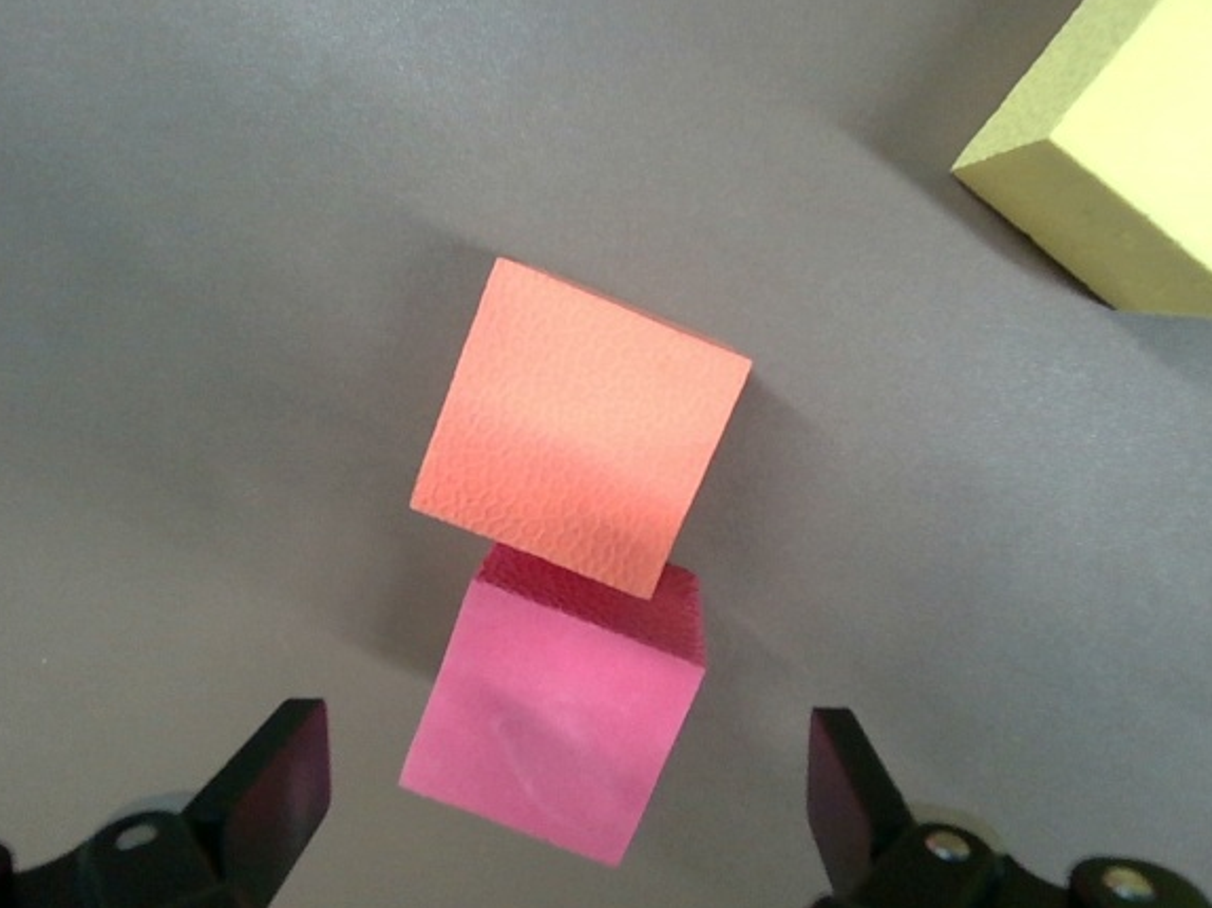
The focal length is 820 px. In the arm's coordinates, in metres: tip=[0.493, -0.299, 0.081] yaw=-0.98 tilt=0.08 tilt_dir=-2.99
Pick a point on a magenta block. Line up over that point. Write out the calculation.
Magenta block: at (569, 674)
Going straight down, the gripper lands at: (582, 679)
Gap right in the image: about -0.003 m
Gap up in the image: about 0.001 m
Image right, in the arm's axes = (cos(yaw), sin(yaw)) = (cos(-0.98), sin(-0.98)) = (0.557, -0.830)
Image up, in the arm's axes = (-sin(yaw), cos(yaw)) = (0.830, 0.557)
Move = gap right * image right + gap up * image up = -0.003 * (0.557, -0.830) + 0.001 * (0.830, 0.557) = (-0.001, 0.003) m
Goal = tip + move = (0.493, -0.299) + (-0.001, 0.003) = (0.492, -0.296) m
Length of the move = sqrt((-0.001)^2 + 0.003^2) = 0.003 m
Lined up to begin with (within 0.02 m)? 0.003 < 0.02, so yes
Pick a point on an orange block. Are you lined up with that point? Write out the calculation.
Orange block: at (583, 414)
Going straight down, the gripper lands at: (582, 679)
Gap right in the image: about 0.002 m
Gap up in the image: about 0.064 m
Image right, in the arm's axes = (cos(yaw), sin(yaw)) = (cos(-0.98), sin(-0.98)) = (0.557, -0.830)
Image up, in the arm's axes = (-sin(yaw), cos(yaw)) = (0.830, 0.557)
Move = gap right * image right + gap up * image up = 0.002 * (0.557, -0.830) + 0.064 * (0.830, 0.557) = (0.054, 0.034) m
Goal = tip + move = (0.493, -0.299) + (0.054, 0.034) = (0.547, -0.265) m
Length of the move = sqrt(0.054^2 + 0.034^2) = 0.064 m
Lined up (within 0.02 m)? 0.064 >= 0.02, so no
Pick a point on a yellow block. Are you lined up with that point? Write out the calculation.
Yellow block: at (1137, 155)
Going straight down, the gripper lands at: (582, 679)
Gap right in the image: about 0.118 m
Gap up in the image: about 0.116 m
Image right, in the arm's axes = (cos(yaw), sin(yaw)) = (cos(-0.98), sin(-0.98)) = (0.557, -0.830)
Image up, in the arm's axes = (-sin(yaw), cos(yaw)) = (0.830, 0.557)
Move = gap right * image right + gap up * image up = 0.118 * (0.557, -0.830) + 0.116 * (0.830, 0.557) = (0.162, -0.033) m
Goal = tip + move = (0.493, -0.299) + (0.162, -0.033) = (0.655, -0.332) m
Length of the move = sqrt(0.162^2 + (-0.033)^2) = 0.165 m
Lined up (within 0.02 m)? 0.165 >= 0.02, so no
